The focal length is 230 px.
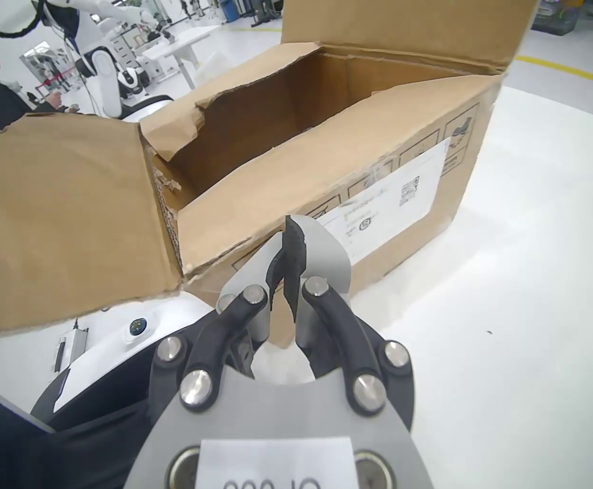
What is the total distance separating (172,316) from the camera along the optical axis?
1.981 ft

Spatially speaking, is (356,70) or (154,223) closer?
(154,223)

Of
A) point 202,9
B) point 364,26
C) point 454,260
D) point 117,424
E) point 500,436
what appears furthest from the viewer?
point 202,9

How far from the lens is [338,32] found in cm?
22.9

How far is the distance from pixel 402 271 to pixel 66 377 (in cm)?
89.7

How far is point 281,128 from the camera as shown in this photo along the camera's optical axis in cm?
38.1

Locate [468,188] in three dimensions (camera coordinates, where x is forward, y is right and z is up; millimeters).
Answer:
(288, 216, 71)

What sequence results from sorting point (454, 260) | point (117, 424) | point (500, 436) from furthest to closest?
point (117, 424) > point (454, 260) > point (500, 436)

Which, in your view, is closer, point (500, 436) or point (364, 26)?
point (500, 436)

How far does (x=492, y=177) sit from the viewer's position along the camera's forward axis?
28.7 cm

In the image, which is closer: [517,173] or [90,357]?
[517,173]

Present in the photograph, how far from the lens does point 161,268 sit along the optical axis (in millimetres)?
128

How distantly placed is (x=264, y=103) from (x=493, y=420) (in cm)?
44.6

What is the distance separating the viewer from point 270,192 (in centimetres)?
13.9

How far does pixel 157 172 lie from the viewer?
0.205 m

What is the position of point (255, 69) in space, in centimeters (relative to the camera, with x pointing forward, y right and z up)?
(25.5, -5.0, 20.6)

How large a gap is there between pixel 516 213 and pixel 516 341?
0.146 m

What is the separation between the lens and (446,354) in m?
0.202

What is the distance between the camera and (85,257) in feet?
0.390

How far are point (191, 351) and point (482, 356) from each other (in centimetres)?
23.7

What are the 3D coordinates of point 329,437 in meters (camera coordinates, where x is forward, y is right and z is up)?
(0.053, 0.007, -0.044)

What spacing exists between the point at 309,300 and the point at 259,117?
14.00 inches

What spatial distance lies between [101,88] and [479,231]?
99.51 inches
